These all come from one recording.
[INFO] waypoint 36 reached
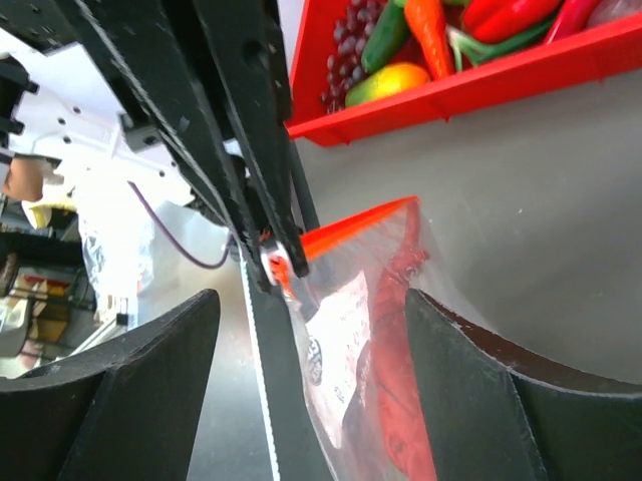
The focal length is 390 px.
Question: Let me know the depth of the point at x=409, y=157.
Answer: 479 mm

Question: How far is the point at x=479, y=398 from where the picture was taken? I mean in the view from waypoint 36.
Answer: 81 mm

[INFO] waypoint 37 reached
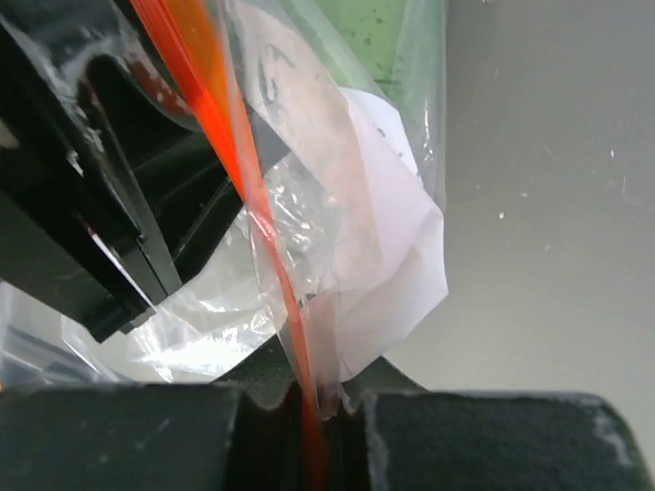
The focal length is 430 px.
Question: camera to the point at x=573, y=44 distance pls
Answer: 154 mm

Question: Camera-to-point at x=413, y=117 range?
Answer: 186 mm

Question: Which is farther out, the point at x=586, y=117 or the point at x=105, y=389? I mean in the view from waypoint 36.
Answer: the point at x=586, y=117

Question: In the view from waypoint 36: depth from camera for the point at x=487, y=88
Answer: 382 mm

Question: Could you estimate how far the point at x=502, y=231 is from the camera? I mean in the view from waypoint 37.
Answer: 193 mm

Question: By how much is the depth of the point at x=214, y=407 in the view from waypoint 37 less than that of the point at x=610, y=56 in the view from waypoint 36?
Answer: 289 mm

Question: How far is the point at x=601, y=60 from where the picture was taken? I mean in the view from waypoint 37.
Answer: 153 mm

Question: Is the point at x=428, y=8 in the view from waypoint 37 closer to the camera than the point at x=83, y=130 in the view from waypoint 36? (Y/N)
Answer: Y

